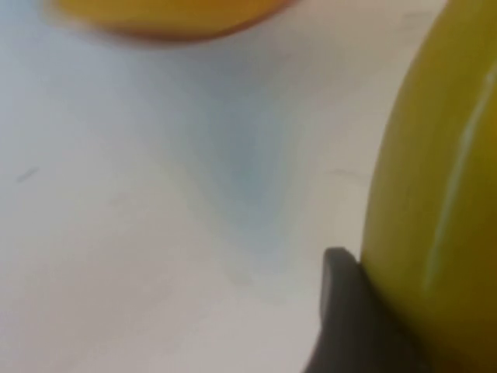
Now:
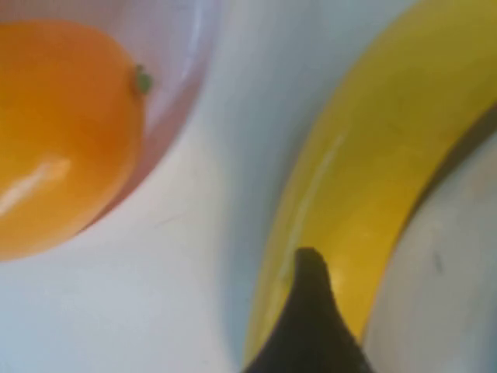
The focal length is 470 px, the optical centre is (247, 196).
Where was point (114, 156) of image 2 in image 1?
out of view
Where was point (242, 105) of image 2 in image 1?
out of view
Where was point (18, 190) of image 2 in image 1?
out of view
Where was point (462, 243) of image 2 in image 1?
out of view
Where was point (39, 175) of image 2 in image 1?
out of view
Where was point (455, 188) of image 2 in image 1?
out of view
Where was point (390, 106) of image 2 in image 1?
out of view
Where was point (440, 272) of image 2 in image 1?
out of view
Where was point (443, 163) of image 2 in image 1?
out of view
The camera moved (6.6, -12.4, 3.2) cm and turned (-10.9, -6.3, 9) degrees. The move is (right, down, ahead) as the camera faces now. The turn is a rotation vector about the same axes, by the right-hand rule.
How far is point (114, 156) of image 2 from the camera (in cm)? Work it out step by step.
Match in image 1: out of view, so can't triangulate
Depth ≈ 13.3 cm
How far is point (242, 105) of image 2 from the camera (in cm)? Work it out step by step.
Match in image 1: out of view, so can't triangulate
Depth ≈ 17.2 cm
